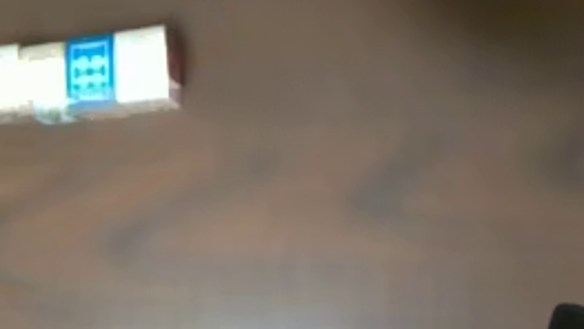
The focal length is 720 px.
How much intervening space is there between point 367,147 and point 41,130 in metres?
0.192

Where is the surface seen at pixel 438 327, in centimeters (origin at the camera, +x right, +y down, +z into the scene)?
(7.0, 7.9, 37.9)

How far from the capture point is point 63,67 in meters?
0.386

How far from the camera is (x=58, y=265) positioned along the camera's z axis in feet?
1.337

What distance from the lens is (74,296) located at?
40.4cm

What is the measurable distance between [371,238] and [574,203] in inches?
3.82

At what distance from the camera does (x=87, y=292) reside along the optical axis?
403 millimetres

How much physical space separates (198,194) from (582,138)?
0.196 meters

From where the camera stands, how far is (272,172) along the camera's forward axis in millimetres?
399

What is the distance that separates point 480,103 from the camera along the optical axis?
1.278 ft

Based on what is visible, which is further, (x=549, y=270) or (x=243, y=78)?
(x=243, y=78)

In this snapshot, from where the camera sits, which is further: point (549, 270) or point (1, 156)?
point (1, 156)

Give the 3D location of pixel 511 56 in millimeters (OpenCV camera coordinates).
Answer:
(111, -56, 391)

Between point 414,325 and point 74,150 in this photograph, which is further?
point 74,150

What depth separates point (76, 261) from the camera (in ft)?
1.333

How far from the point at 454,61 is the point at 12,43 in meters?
0.263

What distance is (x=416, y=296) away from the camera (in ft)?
1.251

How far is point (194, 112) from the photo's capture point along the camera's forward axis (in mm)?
409

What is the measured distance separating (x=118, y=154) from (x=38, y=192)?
0.055 metres

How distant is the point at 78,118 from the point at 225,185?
98 mm

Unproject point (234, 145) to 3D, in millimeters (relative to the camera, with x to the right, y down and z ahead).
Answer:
(-33, -11, 404)
